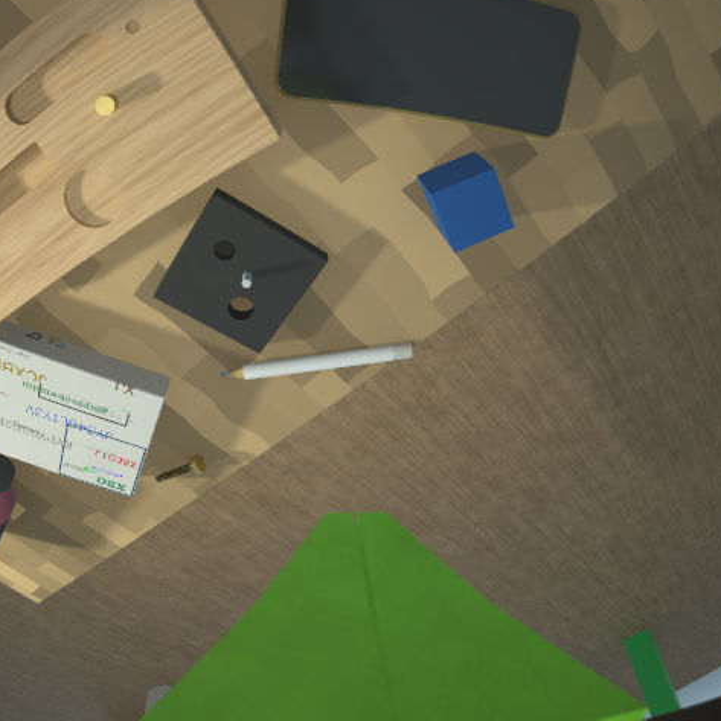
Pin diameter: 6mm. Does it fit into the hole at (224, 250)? Yep
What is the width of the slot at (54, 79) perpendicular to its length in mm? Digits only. 20
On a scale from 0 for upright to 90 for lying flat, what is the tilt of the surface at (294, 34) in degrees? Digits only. 90
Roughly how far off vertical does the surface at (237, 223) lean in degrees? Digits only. 90
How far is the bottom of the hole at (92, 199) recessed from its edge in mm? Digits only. 3
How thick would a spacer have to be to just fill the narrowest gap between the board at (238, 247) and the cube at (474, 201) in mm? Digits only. 66
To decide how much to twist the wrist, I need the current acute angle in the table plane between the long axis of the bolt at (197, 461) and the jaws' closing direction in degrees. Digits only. 26
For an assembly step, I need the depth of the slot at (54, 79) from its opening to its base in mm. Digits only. 8
